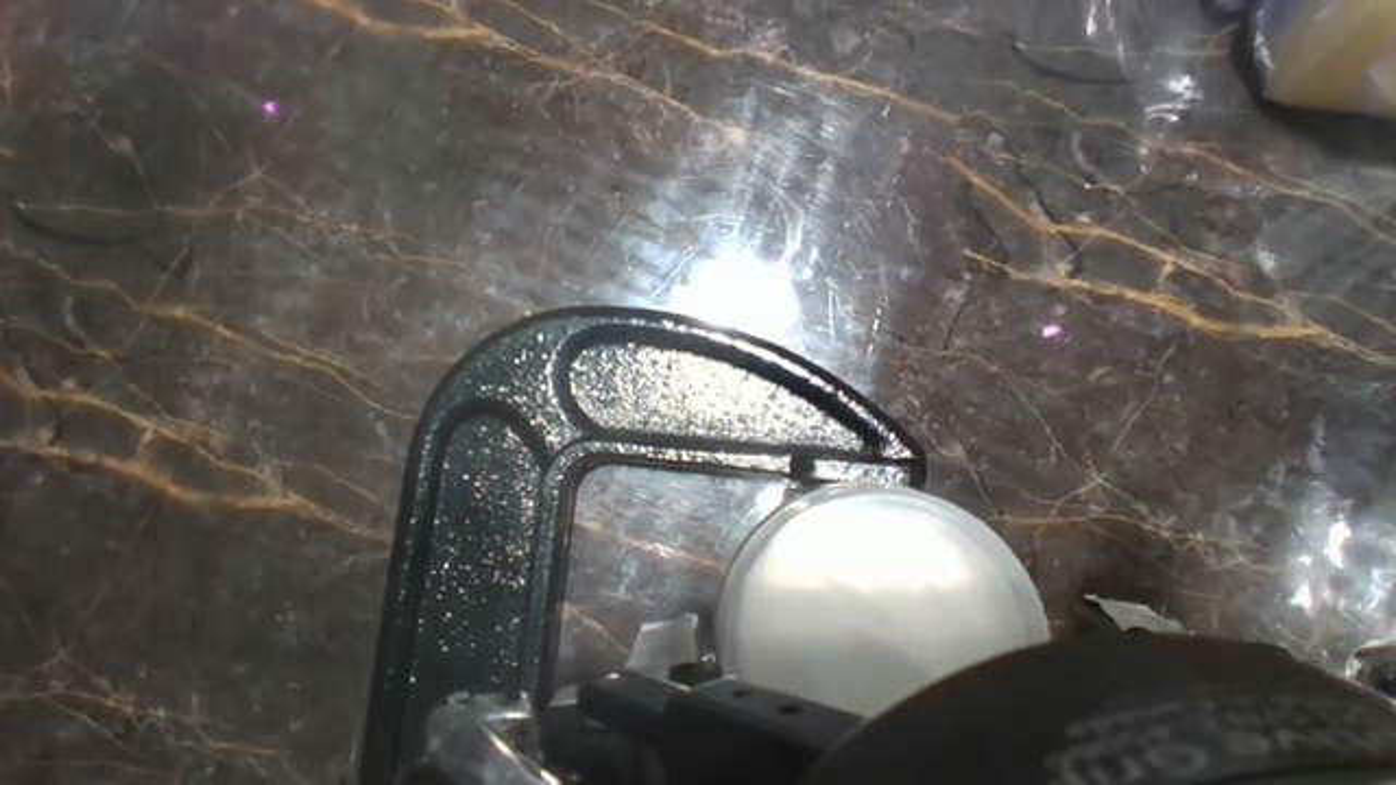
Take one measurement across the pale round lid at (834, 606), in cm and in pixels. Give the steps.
Real size ~ 6.2 cm
Endpoints: (720, 655), (997, 538)
Apparent size = sqrt((997 - 720)**2 + (655 - 538)**2) = 301 px
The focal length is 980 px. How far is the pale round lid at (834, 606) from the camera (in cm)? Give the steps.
Distance from the camera = focal length * real size / apparent size = 980 * 6.2 / 301 = 20.2 cm
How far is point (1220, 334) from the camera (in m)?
0.29
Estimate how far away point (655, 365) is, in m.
0.27
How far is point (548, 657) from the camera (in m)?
0.27
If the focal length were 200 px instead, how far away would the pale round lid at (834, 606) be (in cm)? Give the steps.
Distance from the camera = focal length * real size / apparent size = 200 * 6.2 / 301 = 4.1 cm
